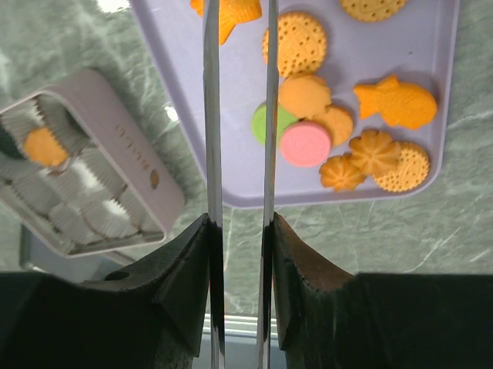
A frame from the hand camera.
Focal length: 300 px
Query: To set a block down between the orange cookie at (411, 171) and the pink cookie at (305, 141) in the image, which side of the orange cookie at (411, 171) should it go on, left or right?
Result: Left.
Query: If a pan meant to centre the orange cookie at (411, 171) went the wrong way, which edge of the view would the orange cookie at (411, 171) drift toward, left or right?
Result: Right.
